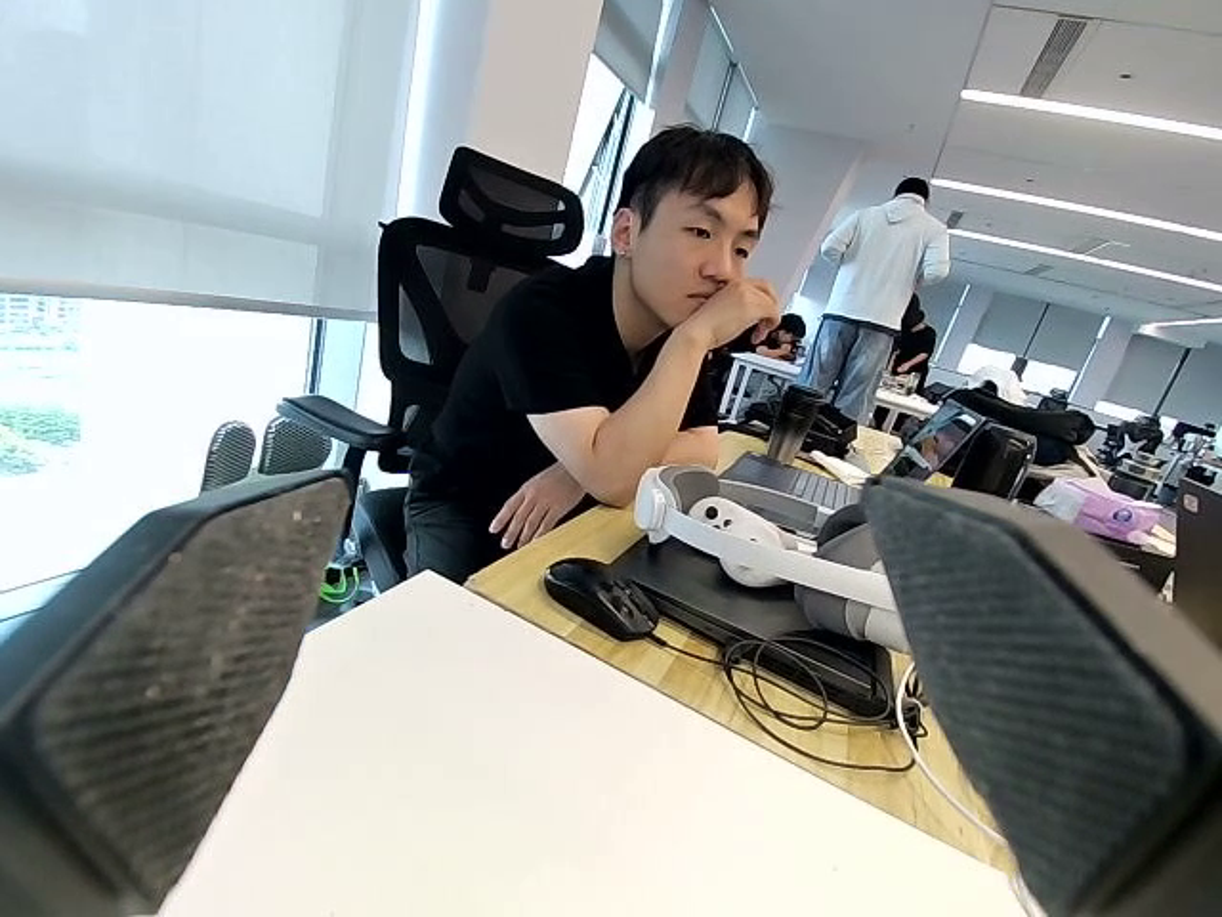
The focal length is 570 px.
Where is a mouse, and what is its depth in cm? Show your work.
Pixel: (602, 598)
Edge pixels: (552, 564), (654, 629)
Span in pixels = sqrt((654 - 552)**2 + (629 - 564)**2) = 121 px
Physical span ~ 10.4 cm
Depth = focal length * physical span / span in pixels = 570 * 10.4 / 121 = 49.0 cm
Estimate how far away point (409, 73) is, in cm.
128.0
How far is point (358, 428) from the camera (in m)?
0.953
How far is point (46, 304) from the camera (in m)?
1.061
